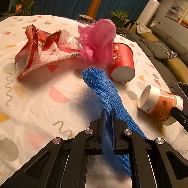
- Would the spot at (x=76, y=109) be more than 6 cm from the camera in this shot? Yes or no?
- yes
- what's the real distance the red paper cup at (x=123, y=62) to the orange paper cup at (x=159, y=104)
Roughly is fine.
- 11 cm
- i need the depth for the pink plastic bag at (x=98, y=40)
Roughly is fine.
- 19 cm
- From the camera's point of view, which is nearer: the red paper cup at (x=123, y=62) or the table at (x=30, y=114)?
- the table
